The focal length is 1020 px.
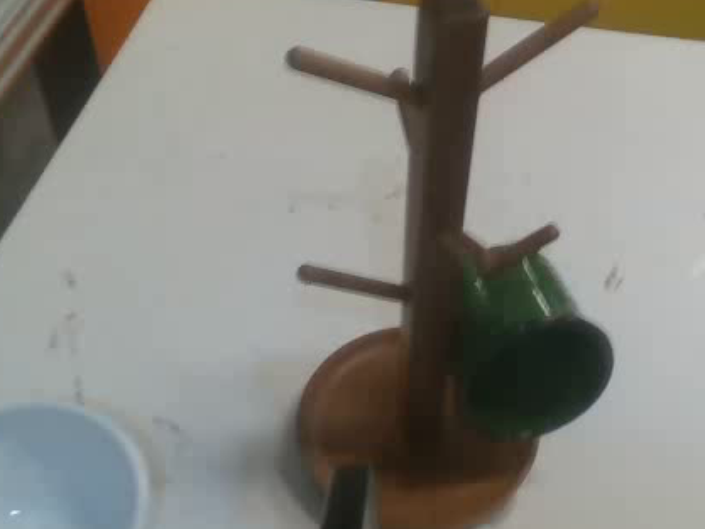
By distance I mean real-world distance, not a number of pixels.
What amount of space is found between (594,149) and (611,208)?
0.067 m

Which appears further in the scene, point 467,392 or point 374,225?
point 374,225

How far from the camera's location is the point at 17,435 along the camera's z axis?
580mm

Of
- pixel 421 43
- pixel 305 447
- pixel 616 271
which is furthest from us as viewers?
pixel 616 271

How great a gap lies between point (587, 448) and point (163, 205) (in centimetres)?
35.1

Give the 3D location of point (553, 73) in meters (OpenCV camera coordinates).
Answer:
(0.172, -0.163, 0.875)

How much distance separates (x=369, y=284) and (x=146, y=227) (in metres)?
0.278

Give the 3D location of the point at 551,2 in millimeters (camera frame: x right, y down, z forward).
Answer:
(231, -304, 1192)

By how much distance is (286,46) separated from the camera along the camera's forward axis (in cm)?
89.0

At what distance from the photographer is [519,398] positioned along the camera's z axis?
546 mm

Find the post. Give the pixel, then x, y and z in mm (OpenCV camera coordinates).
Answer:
[445, 156], at (40, -47, 443)

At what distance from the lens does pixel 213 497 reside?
23.58 inches

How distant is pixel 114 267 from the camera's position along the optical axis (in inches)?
28.24

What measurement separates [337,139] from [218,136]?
92 millimetres

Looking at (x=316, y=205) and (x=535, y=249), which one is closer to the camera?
(x=535, y=249)

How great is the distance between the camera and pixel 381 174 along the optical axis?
0.787 m

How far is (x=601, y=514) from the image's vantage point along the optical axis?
1.946 feet

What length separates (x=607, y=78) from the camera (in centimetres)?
87.1
